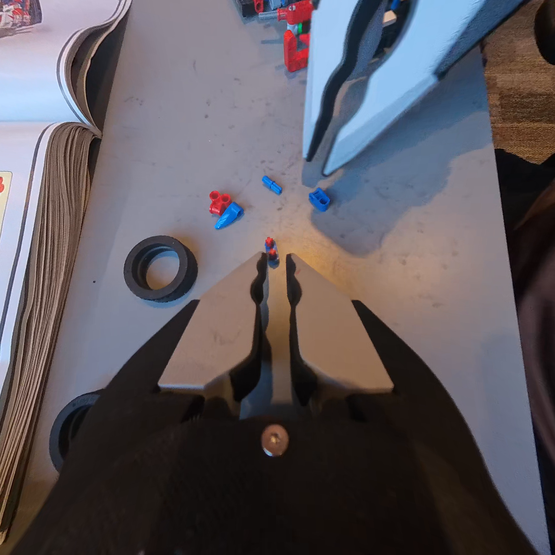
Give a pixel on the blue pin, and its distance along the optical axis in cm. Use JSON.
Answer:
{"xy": [271, 185], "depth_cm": 16.3}

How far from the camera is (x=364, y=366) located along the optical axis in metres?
0.069

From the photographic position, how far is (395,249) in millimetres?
151

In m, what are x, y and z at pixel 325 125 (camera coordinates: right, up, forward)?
(0.028, 0.089, 0.136)

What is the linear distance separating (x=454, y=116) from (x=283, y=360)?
0.695 ft

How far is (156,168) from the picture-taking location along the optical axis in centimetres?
18.0

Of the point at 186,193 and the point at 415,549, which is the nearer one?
the point at 415,549

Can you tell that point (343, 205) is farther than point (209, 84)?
No

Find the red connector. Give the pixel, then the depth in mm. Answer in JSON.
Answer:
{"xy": [219, 201], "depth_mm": 163}

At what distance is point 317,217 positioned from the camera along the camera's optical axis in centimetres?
16.1

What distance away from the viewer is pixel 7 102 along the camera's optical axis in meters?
0.169

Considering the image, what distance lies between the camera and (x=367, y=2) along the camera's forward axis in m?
0.102

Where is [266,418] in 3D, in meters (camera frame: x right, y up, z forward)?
(-0.006, -0.081, 0.133)

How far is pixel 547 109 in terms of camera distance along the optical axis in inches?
35.75

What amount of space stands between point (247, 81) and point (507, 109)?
1290 mm

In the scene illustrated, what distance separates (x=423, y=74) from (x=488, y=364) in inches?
5.91

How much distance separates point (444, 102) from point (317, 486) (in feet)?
0.801

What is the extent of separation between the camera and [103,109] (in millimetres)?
197

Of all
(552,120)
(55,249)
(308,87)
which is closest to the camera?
(308,87)

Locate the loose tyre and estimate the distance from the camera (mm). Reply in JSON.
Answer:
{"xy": [160, 267], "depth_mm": 160}

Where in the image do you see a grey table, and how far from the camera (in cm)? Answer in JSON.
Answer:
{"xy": [436, 312], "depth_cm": 14.0}

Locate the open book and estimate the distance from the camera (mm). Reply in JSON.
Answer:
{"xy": [45, 240], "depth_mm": 147}
